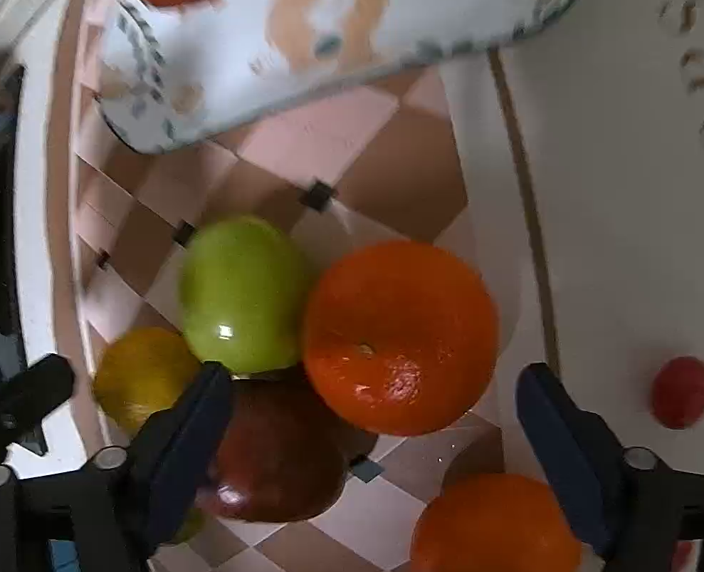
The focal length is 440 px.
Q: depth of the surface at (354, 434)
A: approximately 186 millimeters
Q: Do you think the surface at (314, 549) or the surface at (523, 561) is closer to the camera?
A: the surface at (523, 561)
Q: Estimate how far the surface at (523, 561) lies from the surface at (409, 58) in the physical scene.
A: approximately 174 millimeters
